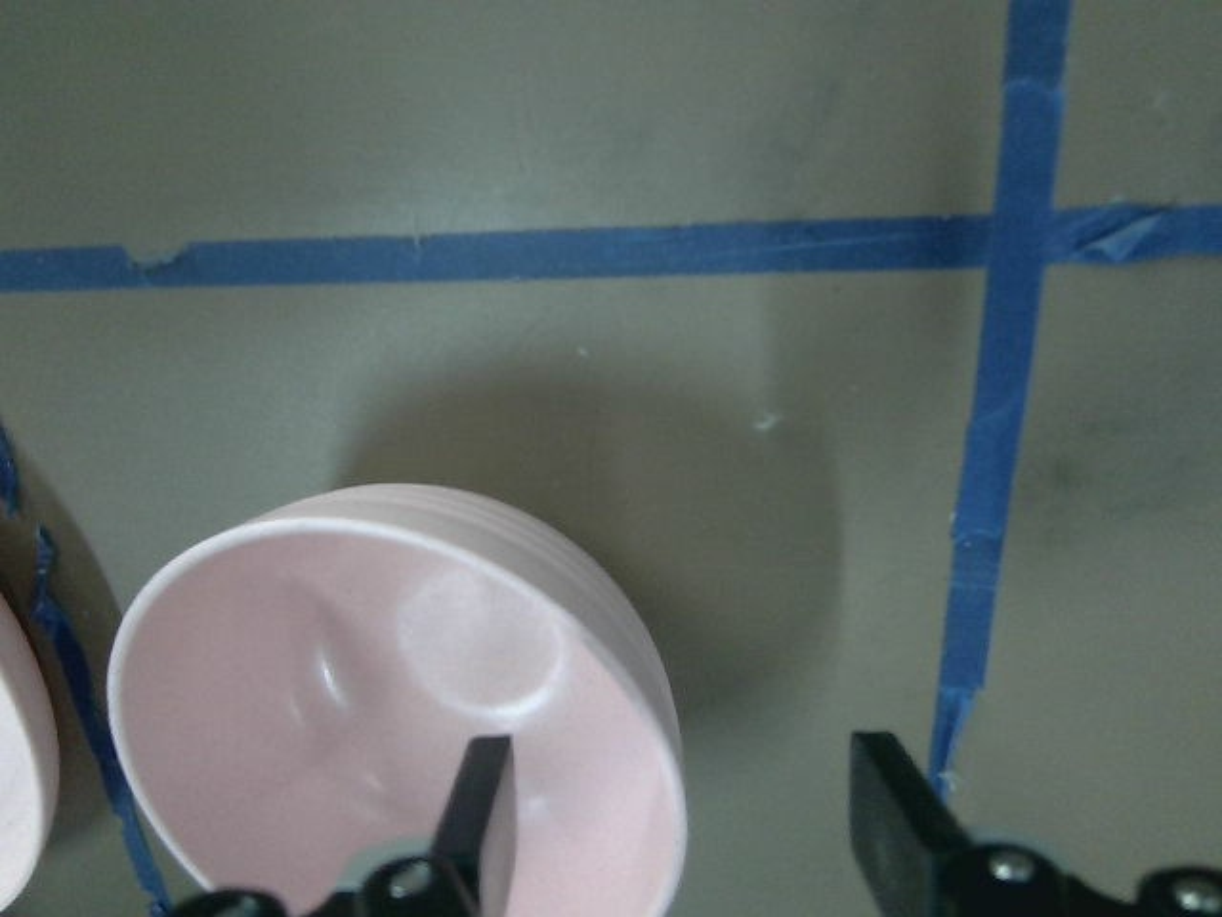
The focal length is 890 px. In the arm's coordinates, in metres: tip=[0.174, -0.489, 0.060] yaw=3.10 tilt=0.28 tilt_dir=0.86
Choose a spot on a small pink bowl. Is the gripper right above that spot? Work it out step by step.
Small pink bowl: pixel (308, 669)
Spot straight below the gripper: (680, 781)
Offset right in the image ≈ -0.096 m
Offset up in the image ≈ -0.009 m, after correcting for the viewing angle (in raw pixels, the point is above the landing spot)
Image right, in the arm's axes = (cos(yaw), sin(yaw)) = (cos(3.10), sin(3.10)) = (-0.999, 0.042)
Image up, in the arm's axes = (-sin(yaw), cos(yaw)) = (-0.042, -0.999)
Move = offset right × image right + offset up × image up = -0.096 × (-0.999, 0.042) + (-0.009) × (-0.042, -0.999) = (0.096, 0.005) m
Target = tip + move = (0.174, -0.489) + (0.096, 0.005) = (0.270, -0.484) m
Distance to move = √(0.096² + 0.005²) = 0.096 m
Lined up (within 0.02 m)? 0.096 ≥ 0.02, so no
